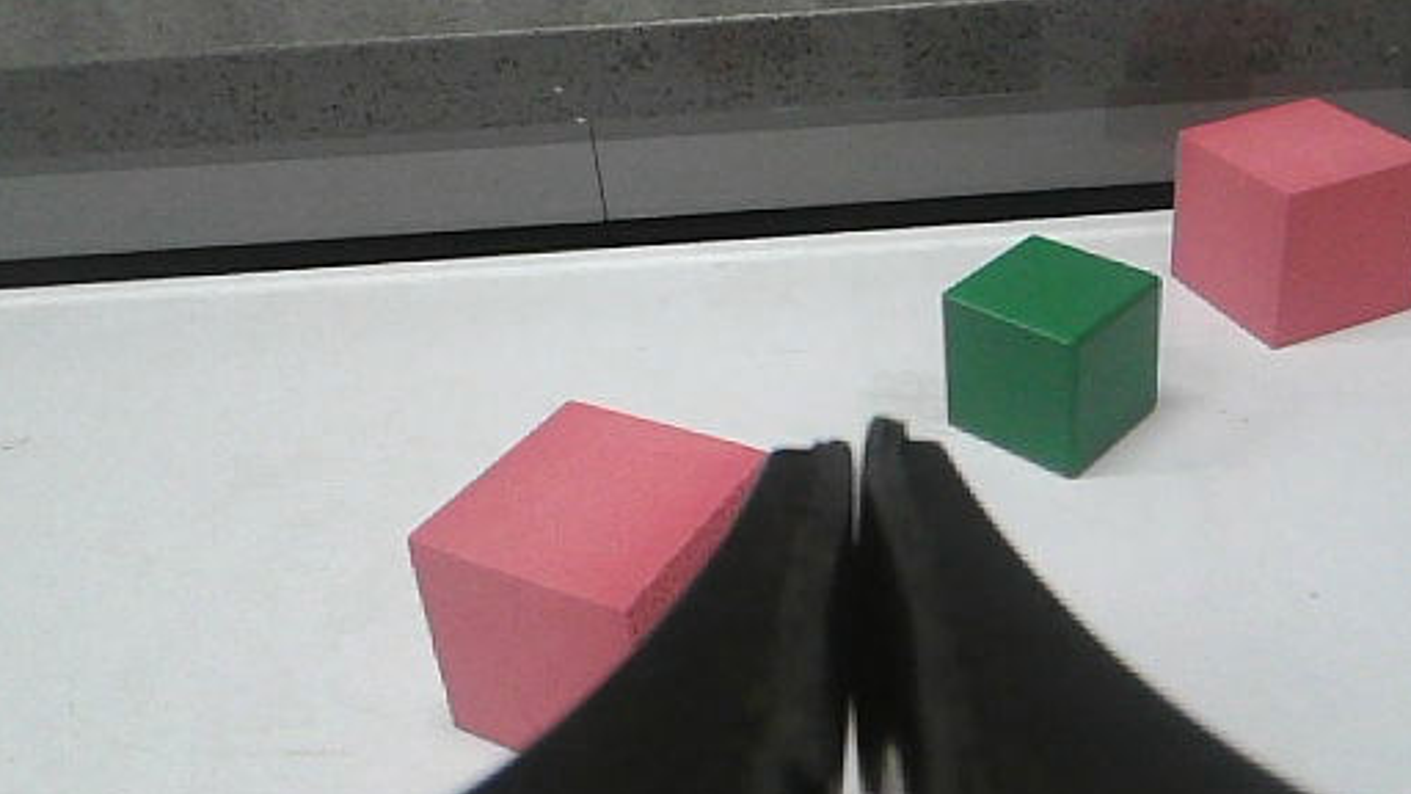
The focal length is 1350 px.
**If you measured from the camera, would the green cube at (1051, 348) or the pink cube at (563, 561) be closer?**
the pink cube

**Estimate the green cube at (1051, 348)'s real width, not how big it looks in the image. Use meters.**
0.063 meters

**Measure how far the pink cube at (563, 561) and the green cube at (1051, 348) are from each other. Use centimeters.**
15.2 centimeters

